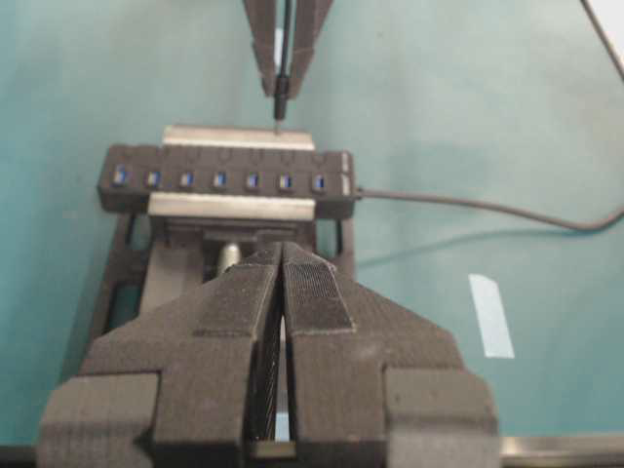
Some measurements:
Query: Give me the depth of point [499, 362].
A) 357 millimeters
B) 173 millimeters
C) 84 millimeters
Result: A
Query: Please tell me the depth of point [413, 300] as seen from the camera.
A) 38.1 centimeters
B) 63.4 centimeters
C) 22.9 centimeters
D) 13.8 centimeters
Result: A
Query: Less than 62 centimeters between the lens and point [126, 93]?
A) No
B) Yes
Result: B
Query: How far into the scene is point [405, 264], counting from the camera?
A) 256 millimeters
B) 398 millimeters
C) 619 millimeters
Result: B
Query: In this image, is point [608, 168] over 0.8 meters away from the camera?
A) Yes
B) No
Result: B
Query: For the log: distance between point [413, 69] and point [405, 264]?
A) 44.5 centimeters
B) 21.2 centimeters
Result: B
